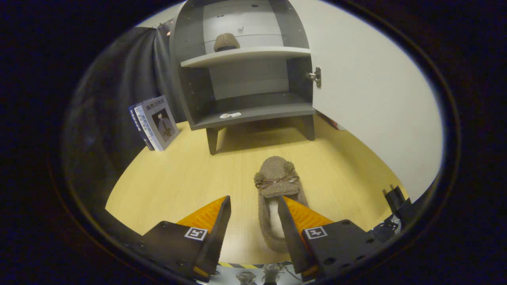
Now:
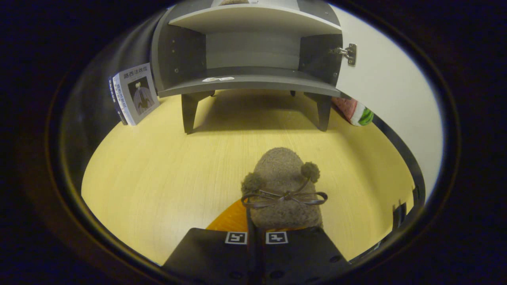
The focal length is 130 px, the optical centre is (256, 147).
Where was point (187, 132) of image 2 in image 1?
[211, 154]
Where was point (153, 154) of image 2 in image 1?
[189, 170]
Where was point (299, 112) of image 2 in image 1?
[293, 128]
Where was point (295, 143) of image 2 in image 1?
[289, 153]
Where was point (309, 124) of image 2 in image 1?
[301, 137]
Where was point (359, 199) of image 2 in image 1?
[342, 185]
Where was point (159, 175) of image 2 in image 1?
[197, 184]
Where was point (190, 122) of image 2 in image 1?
[214, 147]
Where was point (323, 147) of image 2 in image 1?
[311, 152]
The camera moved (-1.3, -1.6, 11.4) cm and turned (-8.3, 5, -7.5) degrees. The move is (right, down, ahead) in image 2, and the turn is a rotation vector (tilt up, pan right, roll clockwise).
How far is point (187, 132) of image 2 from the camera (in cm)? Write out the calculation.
Same point in image 1: (211, 154)
Lens distortion: too large to triangulate
Estimated depth ≈ 26.7 cm
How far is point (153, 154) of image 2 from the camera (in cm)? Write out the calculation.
Same point in image 1: (189, 170)
Lens distortion: too large to triangulate
Estimated depth ≈ 21.1 cm
